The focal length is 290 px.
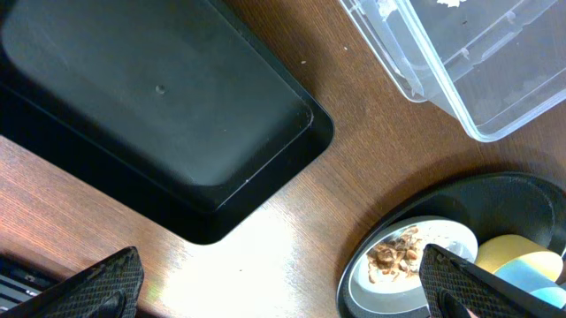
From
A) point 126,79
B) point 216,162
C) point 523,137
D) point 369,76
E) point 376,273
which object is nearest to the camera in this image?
point 126,79

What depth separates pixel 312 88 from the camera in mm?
277

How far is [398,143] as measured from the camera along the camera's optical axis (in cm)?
32.0

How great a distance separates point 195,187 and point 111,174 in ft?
0.266

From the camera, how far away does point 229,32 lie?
0.800 feet

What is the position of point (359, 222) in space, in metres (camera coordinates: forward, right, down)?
(0.370, 0.097, 0.080)

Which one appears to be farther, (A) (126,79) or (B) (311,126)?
(B) (311,126)

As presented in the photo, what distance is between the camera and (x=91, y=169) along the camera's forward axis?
26.7 cm

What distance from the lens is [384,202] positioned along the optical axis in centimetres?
36.0

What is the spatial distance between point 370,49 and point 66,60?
265 mm

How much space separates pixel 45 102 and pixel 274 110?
0.204m

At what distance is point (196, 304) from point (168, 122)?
0.272 m

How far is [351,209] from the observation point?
14.08 inches

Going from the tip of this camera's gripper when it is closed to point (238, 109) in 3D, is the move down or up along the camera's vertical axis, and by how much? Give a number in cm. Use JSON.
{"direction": "up", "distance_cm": 8.3}

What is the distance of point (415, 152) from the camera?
33.0cm

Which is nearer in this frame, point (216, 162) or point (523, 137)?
point (216, 162)

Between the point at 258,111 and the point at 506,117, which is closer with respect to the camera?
the point at 506,117

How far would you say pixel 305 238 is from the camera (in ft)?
1.214

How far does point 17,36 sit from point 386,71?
31.5 centimetres

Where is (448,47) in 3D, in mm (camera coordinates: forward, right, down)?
(274, 158, -109)

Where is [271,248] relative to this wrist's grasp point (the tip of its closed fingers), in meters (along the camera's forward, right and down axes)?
(0.275, -0.016, 0.081)

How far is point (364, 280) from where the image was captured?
40.5 cm

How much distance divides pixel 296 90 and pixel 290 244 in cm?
20.1

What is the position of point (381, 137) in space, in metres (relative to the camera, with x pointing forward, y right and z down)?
(0.314, 0.106, -0.025)

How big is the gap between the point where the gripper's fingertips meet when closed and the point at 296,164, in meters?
0.193

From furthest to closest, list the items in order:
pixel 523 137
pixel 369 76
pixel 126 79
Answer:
pixel 523 137 → pixel 369 76 → pixel 126 79

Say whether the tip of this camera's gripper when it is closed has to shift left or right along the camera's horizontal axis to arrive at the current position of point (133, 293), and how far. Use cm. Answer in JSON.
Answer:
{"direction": "left", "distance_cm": 4.7}
